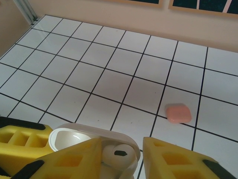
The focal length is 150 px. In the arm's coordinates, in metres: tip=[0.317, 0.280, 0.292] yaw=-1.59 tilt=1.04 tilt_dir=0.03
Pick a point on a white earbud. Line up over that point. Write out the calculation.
White earbud: pixel (116, 153)
Going straight down, the gripper lands at: (122, 145)
Gap right in the picture ≈ -0.003 m
Gap up in the picture ≈ -0.006 m
Picture right, in the arm's axes = (cos(yaw), sin(yaw)) = (cos(-1.59), sin(-1.59)) = (-0.019, -1.000)
Picture up, in the arm's axes = (-sin(yaw), cos(yaw)) = (1.000, -0.019)
Move = gap right · picture right + gap up · picture up = -0.003 · (-0.019, -1.000) + (-0.006) · (1.000, -0.019) = (-0.006, 0.003) m
Goal = tip + move = (0.317, 0.280) + (-0.006, 0.003) = (0.311, 0.283) m
Length of the move = √((-0.006)² + 0.003²) = 0.007 m
Lined up already (within 0.02 m)? 0.007 < 0.02, so yes
